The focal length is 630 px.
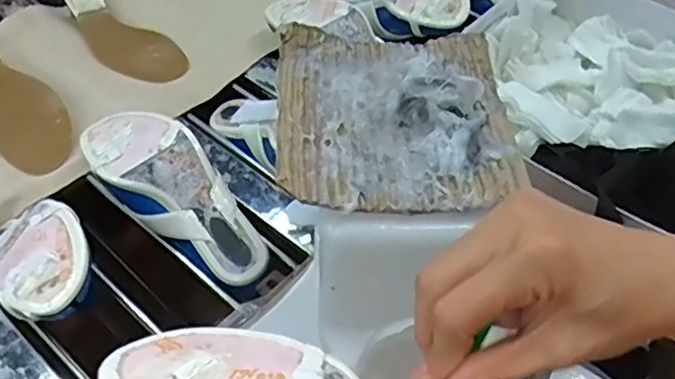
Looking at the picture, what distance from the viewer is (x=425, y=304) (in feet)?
0.888

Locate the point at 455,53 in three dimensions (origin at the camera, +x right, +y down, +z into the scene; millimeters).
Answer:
(89, -103, 482)

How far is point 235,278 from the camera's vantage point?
58.0 cm

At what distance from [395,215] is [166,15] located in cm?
60.6

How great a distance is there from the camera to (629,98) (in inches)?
22.95

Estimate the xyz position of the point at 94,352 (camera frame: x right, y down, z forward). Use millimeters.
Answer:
(-311, 210, 814)

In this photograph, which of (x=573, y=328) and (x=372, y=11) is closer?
(x=573, y=328)

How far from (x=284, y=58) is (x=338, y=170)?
113 millimetres

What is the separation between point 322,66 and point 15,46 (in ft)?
1.729

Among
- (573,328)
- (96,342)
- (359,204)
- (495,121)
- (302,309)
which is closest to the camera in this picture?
(573,328)

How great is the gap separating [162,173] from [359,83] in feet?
0.757

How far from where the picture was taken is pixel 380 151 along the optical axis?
41.7 centimetres

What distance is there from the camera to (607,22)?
67.2cm

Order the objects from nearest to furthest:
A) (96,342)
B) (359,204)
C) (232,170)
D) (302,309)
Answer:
(359,204), (302,309), (232,170), (96,342)

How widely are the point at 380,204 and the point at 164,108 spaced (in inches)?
17.19

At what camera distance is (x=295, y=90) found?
1.462 feet

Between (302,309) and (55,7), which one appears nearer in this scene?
(302,309)

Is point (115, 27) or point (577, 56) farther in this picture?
point (115, 27)

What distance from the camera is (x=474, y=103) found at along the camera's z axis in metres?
0.438

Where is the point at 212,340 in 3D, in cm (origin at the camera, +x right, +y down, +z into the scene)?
(-6.1, 7.4, 30.9)

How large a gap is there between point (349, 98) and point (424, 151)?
7.1cm

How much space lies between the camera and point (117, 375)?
28.3cm

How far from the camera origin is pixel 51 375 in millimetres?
523
